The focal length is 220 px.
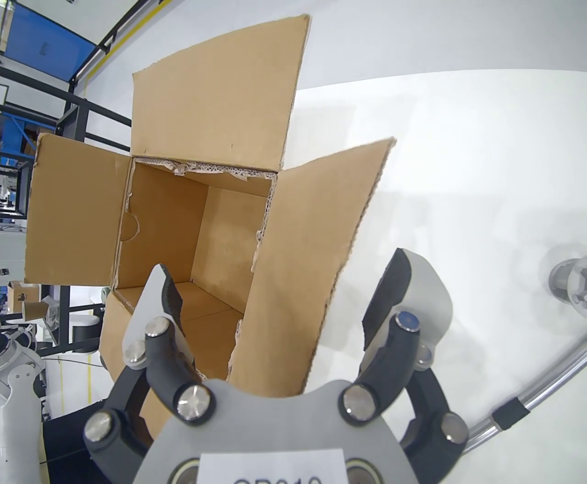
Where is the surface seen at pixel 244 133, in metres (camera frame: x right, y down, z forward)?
(-0.036, -0.102, 0.204)

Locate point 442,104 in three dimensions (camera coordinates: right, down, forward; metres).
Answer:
(0.197, -0.173, 0.256)

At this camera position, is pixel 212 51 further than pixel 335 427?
Yes

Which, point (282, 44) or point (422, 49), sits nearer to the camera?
point (282, 44)

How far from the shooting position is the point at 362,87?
313mm

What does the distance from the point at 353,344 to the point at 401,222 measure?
179mm

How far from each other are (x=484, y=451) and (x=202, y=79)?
1.681ft

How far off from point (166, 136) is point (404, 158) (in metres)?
0.308

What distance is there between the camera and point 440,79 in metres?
0.257

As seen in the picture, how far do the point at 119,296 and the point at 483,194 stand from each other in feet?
1.716

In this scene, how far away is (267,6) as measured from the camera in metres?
1.251

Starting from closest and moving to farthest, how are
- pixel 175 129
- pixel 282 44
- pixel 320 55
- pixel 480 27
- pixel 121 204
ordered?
pixel 282 44 → pixel 175 129 → pixel 121 204 → pixel 480 27 → pixel 320 55

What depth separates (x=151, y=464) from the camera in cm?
5.1

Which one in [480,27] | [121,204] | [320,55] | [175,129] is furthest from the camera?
[320,55]

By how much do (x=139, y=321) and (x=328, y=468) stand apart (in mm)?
80

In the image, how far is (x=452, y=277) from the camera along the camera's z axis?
250 millimetres

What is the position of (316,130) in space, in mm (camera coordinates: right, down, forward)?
(54, -182, 353)

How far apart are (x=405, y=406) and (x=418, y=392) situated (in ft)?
0.879

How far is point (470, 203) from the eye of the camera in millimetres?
241

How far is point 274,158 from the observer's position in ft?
0.615

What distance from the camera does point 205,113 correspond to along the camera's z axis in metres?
0.232

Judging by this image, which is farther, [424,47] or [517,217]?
[424,47]

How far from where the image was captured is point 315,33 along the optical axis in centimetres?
106.7
